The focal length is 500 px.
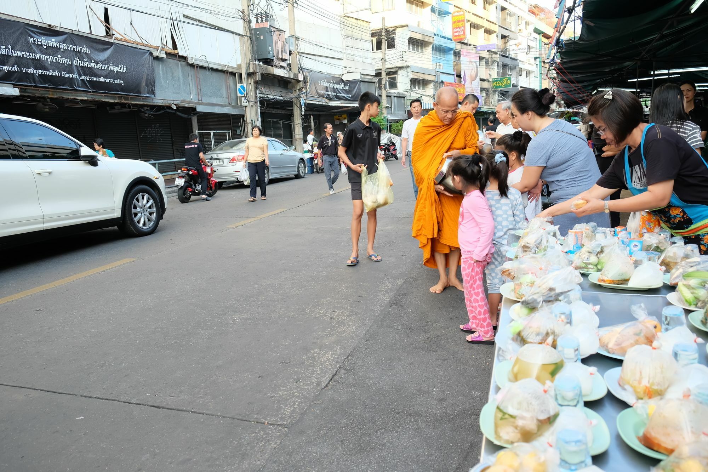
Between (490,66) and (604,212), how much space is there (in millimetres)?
52631

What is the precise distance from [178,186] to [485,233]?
1010 cm

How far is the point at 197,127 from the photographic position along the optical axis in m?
18.8

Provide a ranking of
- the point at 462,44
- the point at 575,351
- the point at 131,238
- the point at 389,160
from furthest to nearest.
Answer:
1. the point at 462,44
2. the point at 389,160
3. the point at 131,238
4. the point at 575,351

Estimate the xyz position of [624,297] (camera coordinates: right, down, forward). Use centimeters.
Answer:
(108, 25, 199)

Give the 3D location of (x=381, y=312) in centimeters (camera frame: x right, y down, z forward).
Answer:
(22, 62, 403)

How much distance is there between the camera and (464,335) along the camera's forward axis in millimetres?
3541

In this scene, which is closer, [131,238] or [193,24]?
[131,238]

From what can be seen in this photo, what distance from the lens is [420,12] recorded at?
41.3m

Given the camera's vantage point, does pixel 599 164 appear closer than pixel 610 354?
No

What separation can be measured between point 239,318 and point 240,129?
17997 mm

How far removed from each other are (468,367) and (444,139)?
6.73 feet

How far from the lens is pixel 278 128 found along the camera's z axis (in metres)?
24.8

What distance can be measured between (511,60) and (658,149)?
60.6 meters

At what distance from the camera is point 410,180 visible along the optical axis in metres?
14.6

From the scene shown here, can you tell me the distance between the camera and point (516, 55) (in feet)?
193

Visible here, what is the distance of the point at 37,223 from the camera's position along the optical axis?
19.4 feet

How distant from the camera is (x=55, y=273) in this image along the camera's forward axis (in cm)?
561

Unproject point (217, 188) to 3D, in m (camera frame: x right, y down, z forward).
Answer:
(-3.52, -1.22, 12.83)

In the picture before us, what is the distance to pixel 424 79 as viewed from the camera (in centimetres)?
4078

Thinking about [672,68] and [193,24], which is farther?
[193,24]

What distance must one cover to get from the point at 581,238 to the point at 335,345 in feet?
5.62

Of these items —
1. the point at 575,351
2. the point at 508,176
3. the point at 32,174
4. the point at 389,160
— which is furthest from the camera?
the point at 389,160
